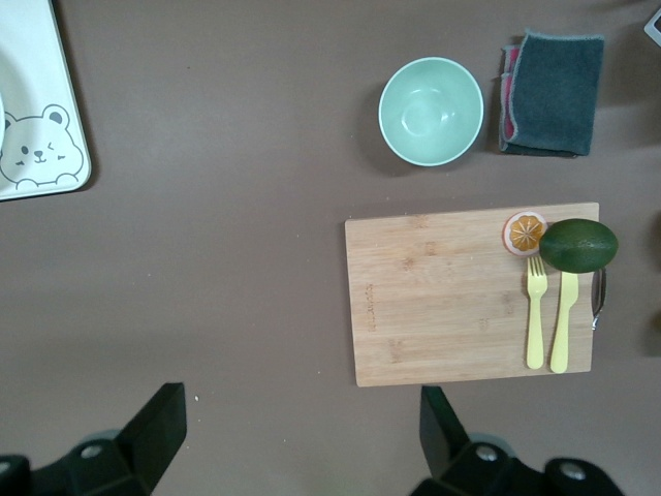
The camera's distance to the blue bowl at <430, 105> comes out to 48.8cm.
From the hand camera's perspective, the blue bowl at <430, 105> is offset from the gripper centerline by 19.7cm up.
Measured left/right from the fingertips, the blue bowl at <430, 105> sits 13.3cm right.
